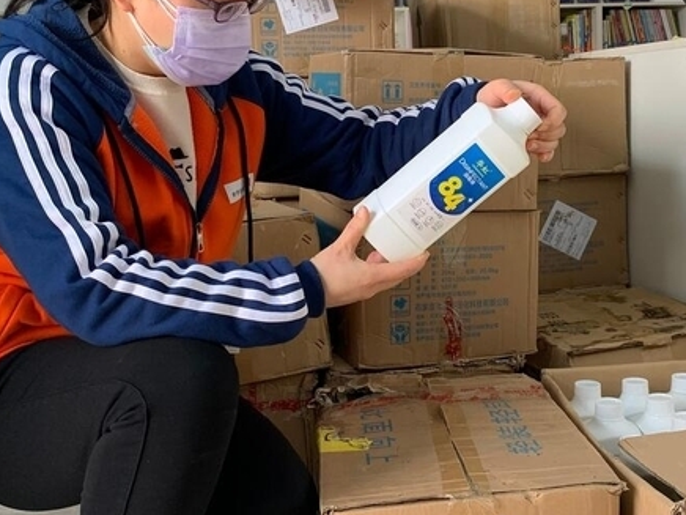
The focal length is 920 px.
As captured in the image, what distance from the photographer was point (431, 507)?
1.02 metres

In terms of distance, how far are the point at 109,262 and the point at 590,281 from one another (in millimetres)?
1379

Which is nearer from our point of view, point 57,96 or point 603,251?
point 57,96

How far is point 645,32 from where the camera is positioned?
4.63 m

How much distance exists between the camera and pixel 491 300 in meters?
1.56

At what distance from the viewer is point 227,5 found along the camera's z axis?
109 cm

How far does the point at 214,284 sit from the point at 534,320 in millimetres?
760

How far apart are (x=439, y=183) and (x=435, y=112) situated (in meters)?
0.30

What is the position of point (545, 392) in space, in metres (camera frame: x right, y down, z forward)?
(0.30, 0.20, 1.37)

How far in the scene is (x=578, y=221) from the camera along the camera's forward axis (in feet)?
6.69

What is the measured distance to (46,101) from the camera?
1.01 metres

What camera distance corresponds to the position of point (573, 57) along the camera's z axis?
206 centimetres

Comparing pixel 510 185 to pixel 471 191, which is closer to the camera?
pixel 471 191

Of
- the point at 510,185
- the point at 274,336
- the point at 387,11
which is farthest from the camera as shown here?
the point at 387,11

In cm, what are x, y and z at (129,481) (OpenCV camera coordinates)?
(-22, 23, 100)

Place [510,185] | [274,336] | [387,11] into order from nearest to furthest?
[274,336]
[510,185]
[387,11]

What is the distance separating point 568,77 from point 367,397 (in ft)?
3.00

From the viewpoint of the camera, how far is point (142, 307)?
3.15 feet

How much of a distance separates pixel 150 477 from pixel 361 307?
60 centimetres

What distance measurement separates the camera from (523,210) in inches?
61.3

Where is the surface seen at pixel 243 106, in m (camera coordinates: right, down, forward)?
(-0.14, -0.22, 1.32)

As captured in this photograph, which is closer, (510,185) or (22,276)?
(22,276)

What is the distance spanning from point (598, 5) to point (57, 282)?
409cm
